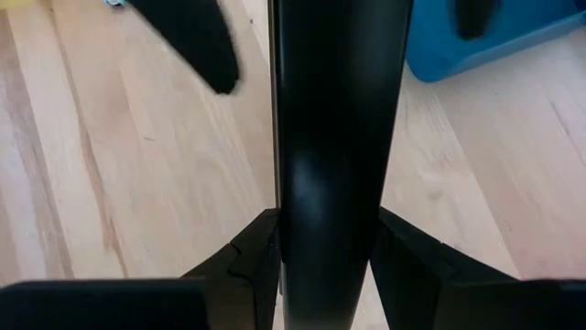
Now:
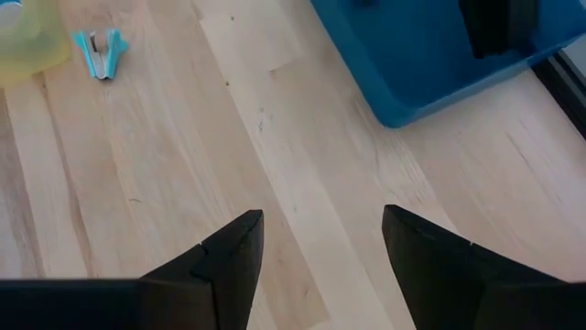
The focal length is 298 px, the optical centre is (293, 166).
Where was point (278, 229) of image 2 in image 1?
hidden
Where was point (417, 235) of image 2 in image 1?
on the gripper
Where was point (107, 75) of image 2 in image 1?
[119, 2]
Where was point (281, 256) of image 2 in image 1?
hidden
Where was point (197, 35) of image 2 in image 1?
out of view
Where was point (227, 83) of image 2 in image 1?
[251, 21]
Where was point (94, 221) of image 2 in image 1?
[106, 158]
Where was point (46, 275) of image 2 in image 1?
[57, 209]
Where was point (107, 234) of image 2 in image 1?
[119, 172]
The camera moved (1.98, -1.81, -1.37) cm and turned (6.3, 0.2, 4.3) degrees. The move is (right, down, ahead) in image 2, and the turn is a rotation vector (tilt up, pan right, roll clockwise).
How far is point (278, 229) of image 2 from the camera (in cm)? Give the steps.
Match in image 1: hidden, so can't triangulate
Depth ≈ 28.4 cm
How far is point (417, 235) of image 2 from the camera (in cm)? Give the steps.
Match in image 1: it moves with the camera, so can't triangulate
Depth ≈ 8.0 cm
